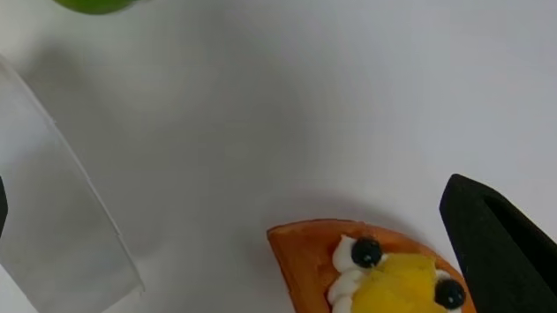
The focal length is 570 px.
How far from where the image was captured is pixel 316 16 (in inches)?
12.78

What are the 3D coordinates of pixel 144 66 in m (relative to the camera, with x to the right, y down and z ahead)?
(-0.067, -0.045, 0.286)

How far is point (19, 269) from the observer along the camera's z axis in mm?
156

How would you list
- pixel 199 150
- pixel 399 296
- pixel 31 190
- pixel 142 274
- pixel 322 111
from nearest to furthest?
1. pixel 31 190
2. pixel 399 296
3. pixel 142 274
4. pixel 199 150
5. pixel 322 111

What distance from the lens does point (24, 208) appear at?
156 millimetres

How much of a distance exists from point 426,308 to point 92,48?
0.194 m

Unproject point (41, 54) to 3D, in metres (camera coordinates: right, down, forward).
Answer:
(-0.115, -0.051, 0.270)

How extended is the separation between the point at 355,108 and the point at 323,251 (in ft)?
0.307

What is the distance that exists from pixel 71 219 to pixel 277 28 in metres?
0.185

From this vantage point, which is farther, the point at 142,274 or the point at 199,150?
the point at 199,150

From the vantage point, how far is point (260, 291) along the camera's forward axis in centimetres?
27.8

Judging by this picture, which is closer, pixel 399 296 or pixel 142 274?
pixel 399 296

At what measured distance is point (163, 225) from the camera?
270 millimetres

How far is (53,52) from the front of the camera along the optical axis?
27.2 cm

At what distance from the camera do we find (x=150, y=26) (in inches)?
11.51

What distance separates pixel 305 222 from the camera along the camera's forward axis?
0.269m

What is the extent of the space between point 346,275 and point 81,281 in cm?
12.1

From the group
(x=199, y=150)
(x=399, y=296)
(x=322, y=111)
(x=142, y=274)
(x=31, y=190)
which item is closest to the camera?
(x=31, y=190)

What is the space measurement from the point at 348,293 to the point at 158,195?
99 millimetres

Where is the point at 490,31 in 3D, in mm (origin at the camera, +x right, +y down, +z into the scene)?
(116, -69, 358)

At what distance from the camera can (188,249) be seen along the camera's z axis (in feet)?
0.891

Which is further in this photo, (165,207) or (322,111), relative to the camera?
(322,111)

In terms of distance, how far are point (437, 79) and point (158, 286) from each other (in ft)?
0.623
